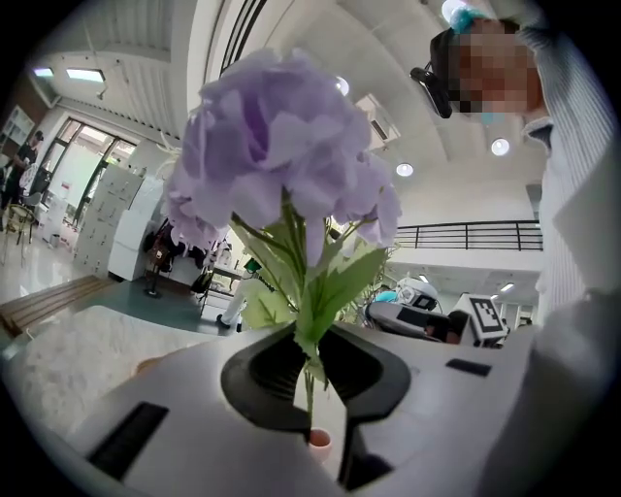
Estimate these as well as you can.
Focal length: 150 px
- The spot at (199, 266) and the spot at (398, 133): distance? In metres, please.
- As the crow flies, the spot at (199, 266) to the spot at (398, 133) is 5.6 m.
- I need to know which is nearer the camera, the spot at (199, 266) or the spot at (377, 313).
- Of the spot at (377, 313) and the spot at (199, 266), the one nearer the lens is the spot at (377, 313).
- Work out how far the spot at (398, 133) is from the camera's viewpoint. In metres, please.
- In this image, the depth of the spot at (398, 133) is roughly 3.1 m.
